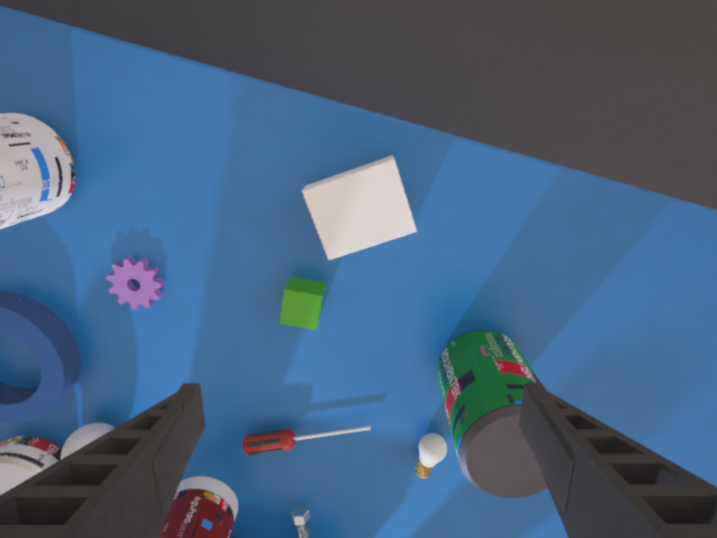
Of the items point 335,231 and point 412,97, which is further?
point 412,97

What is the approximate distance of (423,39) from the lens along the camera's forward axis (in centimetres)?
103.2

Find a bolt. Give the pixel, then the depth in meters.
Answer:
(301, 520), 0.439 meters

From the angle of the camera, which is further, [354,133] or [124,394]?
[124,394]

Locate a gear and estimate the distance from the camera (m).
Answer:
(141, 276), 0.367 m

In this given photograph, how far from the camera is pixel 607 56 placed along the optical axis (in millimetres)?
1036

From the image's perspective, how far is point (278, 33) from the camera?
103.4cm

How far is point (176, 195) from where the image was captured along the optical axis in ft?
1.155

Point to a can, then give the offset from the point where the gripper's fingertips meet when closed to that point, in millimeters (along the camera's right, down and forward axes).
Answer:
(489, 412), offset (81, 52, 157)

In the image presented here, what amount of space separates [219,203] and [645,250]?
334 millimetres

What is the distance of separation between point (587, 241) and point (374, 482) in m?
0.292

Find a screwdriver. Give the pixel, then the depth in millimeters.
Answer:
[282, 439], 407 millimeters

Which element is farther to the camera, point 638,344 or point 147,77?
point 638,344

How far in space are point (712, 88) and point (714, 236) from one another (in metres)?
0.966

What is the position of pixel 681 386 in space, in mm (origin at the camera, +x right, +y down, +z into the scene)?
(281, 102, 399)

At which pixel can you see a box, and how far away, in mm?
[359,208], 327 mm

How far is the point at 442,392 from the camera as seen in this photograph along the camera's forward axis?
14.27 inches

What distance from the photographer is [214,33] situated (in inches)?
40.83

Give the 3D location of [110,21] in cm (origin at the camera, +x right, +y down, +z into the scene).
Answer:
(-56.1, -55.9, 103.4)

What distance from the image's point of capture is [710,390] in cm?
39.9

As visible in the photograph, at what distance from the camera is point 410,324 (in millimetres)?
384

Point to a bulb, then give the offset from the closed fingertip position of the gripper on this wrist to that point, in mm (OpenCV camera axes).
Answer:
[430,453], offset (62, 123, 270)

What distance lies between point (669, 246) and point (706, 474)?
0.238 meters
